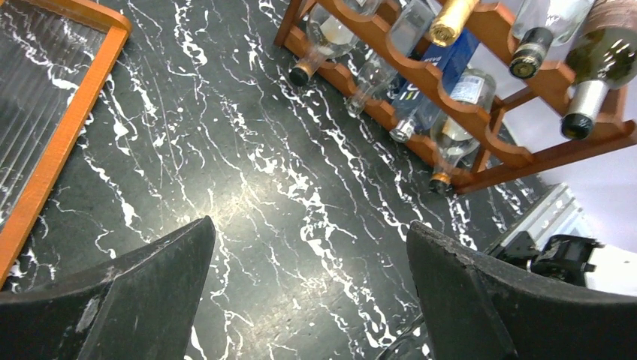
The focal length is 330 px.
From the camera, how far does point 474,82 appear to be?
22.59 inches

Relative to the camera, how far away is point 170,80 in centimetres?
45.6

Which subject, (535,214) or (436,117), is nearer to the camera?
(436,117)

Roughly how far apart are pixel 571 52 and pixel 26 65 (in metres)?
0.67

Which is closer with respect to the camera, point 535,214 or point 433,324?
point 433,324

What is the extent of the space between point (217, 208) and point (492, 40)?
0.39 m

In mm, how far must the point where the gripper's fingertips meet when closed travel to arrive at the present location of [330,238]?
342

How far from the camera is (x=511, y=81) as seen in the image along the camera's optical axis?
64.7cm

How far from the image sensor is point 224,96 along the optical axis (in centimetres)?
48.0

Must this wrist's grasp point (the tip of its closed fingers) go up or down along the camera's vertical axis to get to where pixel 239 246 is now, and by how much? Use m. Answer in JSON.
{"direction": "down", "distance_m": 0.067}

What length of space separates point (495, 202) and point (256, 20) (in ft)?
1.83

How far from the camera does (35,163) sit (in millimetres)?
368

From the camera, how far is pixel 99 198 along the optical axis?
0.39m

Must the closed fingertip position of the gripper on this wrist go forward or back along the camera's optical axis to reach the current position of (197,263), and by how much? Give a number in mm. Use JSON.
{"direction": "back", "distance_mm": 21}

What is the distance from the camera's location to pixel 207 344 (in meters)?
0.39

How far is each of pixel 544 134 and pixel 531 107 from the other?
6.6 centimetres

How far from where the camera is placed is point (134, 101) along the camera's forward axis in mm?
431

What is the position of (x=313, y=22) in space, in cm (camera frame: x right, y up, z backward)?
(0.2, 26.8, -54.0)

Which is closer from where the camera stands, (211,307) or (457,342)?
(457,342)

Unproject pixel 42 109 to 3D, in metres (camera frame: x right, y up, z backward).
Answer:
(-0.326, 0.089, -0.387)

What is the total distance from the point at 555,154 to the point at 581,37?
0.15 meters

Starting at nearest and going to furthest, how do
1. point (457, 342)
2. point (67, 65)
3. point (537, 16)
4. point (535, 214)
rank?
1. point (457, 342)
2. point (537, 16)
3. point (67, 65)
4. point (535, 214)

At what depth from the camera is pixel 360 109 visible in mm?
524

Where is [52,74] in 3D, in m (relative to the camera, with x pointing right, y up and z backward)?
(-0.325, 0.136, -0.401)

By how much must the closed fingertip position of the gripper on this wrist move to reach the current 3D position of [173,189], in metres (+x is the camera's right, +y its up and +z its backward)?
(-0.178, 0.010, -0.271)

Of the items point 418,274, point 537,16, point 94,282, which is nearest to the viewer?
point 94,282

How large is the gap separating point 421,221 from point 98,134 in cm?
49.6
